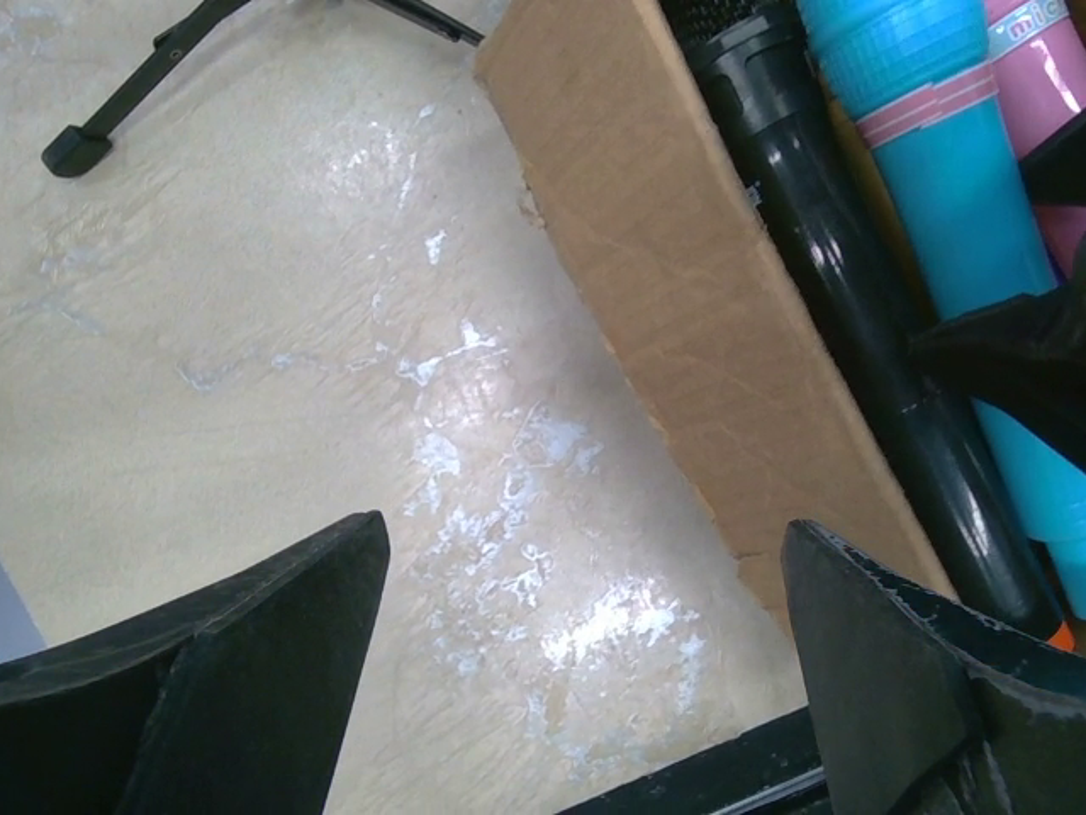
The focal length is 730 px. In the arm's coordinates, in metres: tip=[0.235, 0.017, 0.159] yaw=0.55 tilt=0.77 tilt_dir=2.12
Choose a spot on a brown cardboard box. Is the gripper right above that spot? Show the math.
Brown cardboard box: at (667, 255)
Spot straight below the gripper: (600, 446)
Offset right in the picture ≈ 0.018 m
Offset up in the picture ≈ 0.060 m
Picture right, in the arm's axes = (cos(yaw), sin(yaw)) = (cos(0.55), sin(0.55)) = (0.853, 0.523)
Picture up, in the arm's axes = (-sin(yaw), cos(yaw)) = (-0.523, 0.853)
Move = offset right × picture right + offset up × picture up = 0.018 × (0.853, 0.523) + 0.060 × (-0.523, 0.853) = (-0.016, 0.061) m
Goal = tip + move = (0.235, 0.017) + (-0.016, 0.061) = (0.219, 0.078) m
Distance to move = √((-0.016)² + 0.061²) = 0.063 m
Lined up (within 0.02 m)? 0.063 ≥ 0.02, so no
